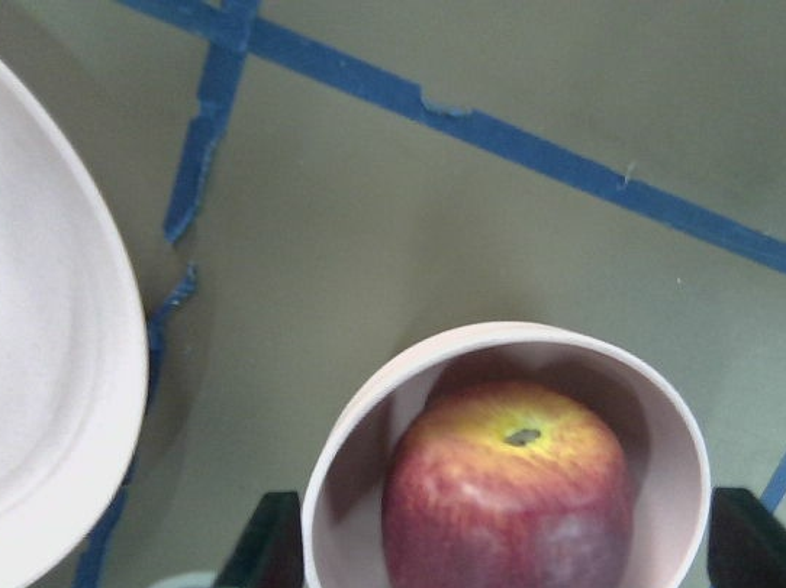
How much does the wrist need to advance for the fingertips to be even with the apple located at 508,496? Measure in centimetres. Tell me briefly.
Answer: The apple located at 508,496: 1.9 centimeters.
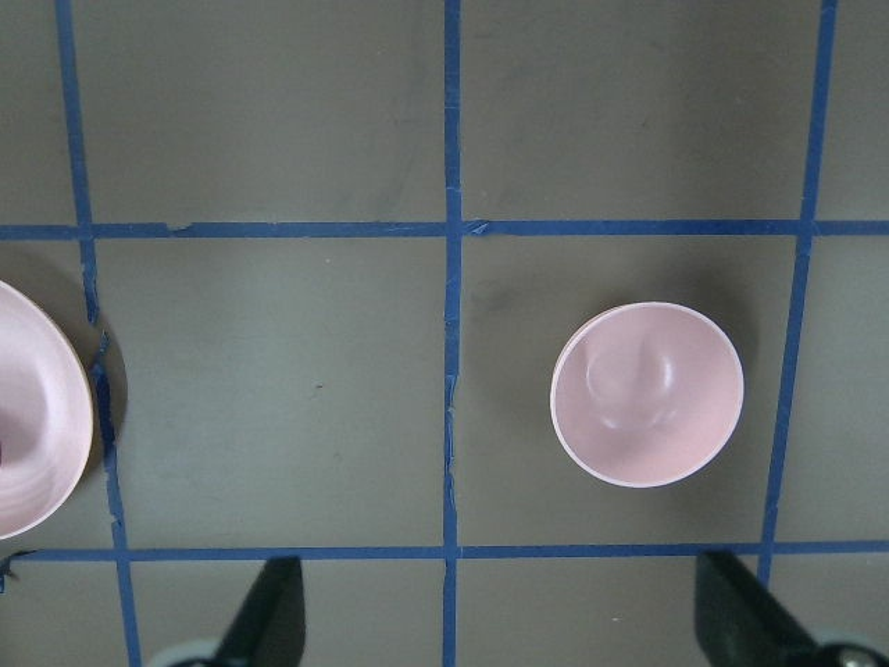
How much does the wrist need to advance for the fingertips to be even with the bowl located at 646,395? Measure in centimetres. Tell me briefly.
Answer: The bowl located at 646,395: 29.0 centimeters.
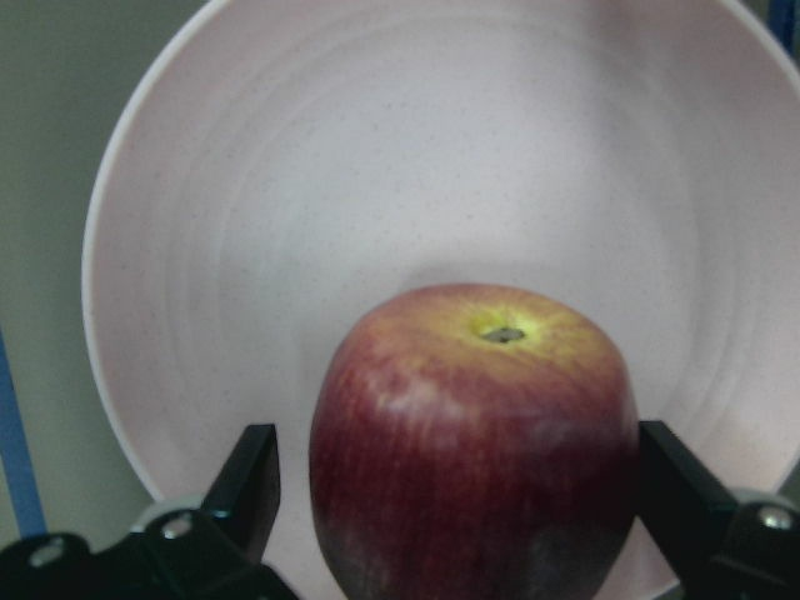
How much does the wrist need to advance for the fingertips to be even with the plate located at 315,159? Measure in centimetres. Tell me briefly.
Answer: The plate located at 315,159: 1.7 centimeters.
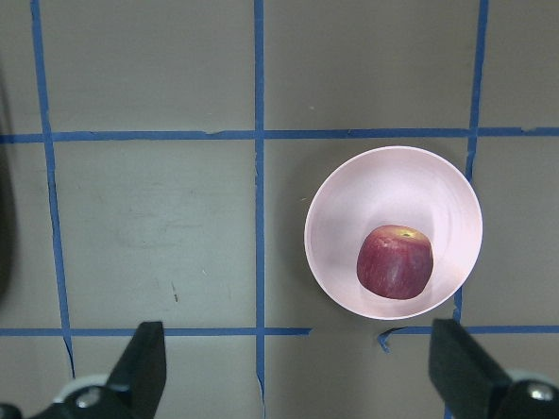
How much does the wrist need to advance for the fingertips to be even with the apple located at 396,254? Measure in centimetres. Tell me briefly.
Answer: The apple located at 396,254: 28.1 centimeters.
